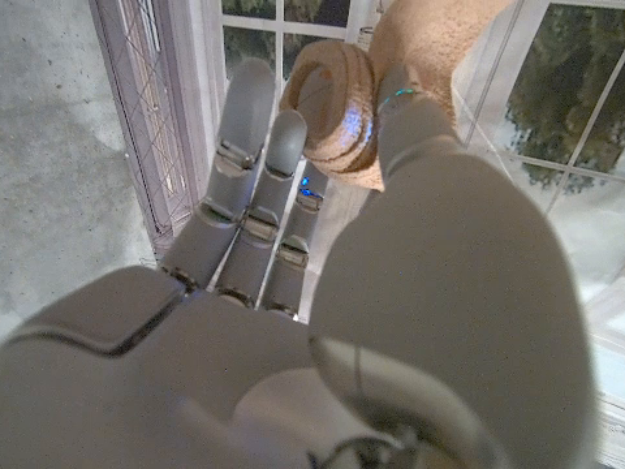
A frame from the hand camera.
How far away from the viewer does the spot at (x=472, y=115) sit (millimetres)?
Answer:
344 mm
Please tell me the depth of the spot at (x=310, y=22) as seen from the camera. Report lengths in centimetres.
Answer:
36.4 cm
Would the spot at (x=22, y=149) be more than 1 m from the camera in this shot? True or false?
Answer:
false
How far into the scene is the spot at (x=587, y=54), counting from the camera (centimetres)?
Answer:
29.7 cm
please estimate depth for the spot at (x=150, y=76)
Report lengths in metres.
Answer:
0.439 m
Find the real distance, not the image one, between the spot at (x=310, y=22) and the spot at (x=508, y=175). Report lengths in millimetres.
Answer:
286 mm
